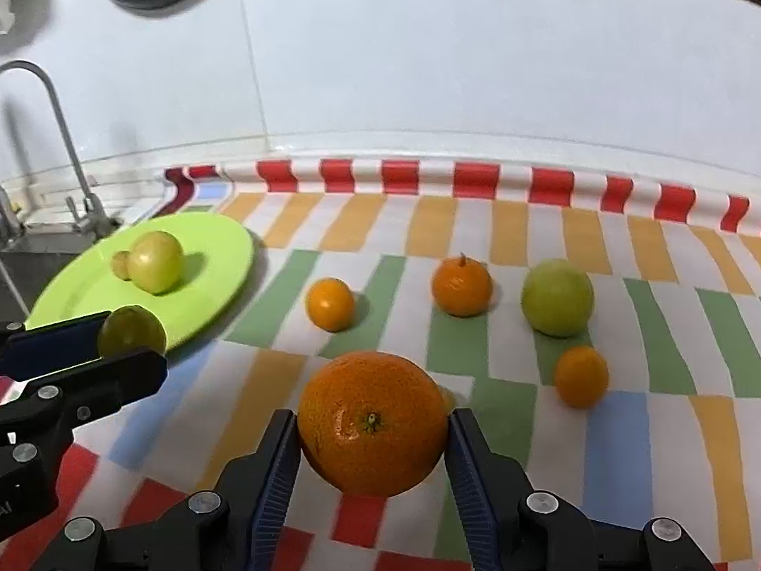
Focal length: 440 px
Of the big orange located at (371, 414) and the lime-green plate, which sits deeper in the scene? The lime-green plate
